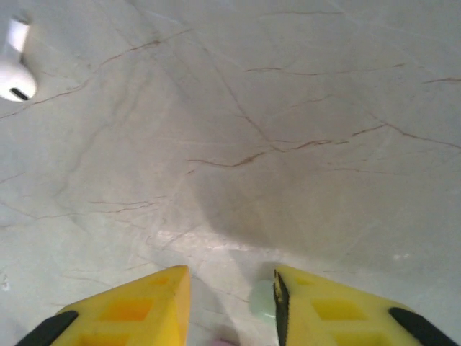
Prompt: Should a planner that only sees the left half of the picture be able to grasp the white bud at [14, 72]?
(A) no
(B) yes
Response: B

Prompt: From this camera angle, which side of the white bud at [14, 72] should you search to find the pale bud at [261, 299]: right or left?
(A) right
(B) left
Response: A

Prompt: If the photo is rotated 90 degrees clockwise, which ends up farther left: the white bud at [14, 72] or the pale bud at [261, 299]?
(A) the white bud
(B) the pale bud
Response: B

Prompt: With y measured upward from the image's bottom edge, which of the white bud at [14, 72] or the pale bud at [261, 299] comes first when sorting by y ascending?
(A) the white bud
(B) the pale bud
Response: B

